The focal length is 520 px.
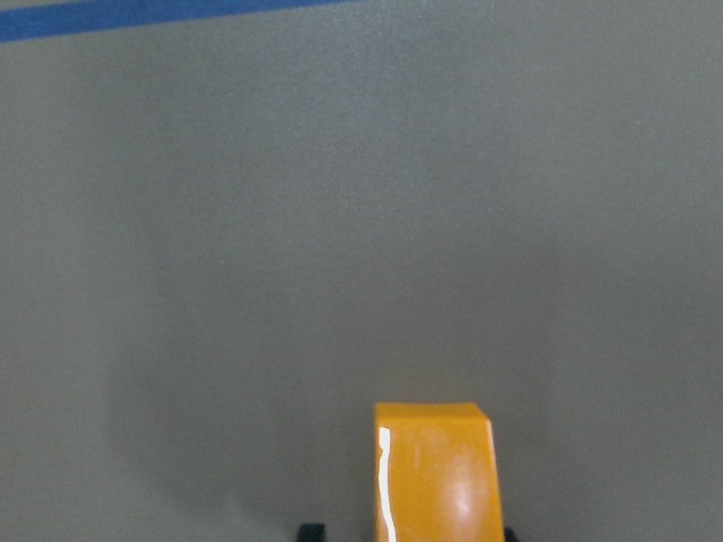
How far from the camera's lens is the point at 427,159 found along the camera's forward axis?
16.3 centimetres

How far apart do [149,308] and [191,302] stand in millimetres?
13

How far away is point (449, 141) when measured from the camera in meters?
0.163

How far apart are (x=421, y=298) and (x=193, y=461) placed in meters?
0.087

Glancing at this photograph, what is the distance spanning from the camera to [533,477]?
0.161m

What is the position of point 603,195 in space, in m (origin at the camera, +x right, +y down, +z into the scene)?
(0.075, -0.023, 0.163)

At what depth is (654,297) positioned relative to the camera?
163mm

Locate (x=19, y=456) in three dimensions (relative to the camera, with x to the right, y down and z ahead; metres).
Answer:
(-0.106, 0.058, 0.161)

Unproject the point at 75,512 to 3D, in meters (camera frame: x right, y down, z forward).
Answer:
(-0.089, 0.075, 0.161)

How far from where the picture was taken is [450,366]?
0.532 ft

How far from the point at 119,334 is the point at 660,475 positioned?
17.3 centimetres

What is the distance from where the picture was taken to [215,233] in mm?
163

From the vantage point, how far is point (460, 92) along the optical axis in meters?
0.164

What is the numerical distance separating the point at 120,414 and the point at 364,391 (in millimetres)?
76

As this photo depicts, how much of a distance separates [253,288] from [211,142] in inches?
1.87

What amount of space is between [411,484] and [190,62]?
0.462 ft

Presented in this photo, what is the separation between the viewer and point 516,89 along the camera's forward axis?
164 millimetres

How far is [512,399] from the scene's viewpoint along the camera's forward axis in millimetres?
162
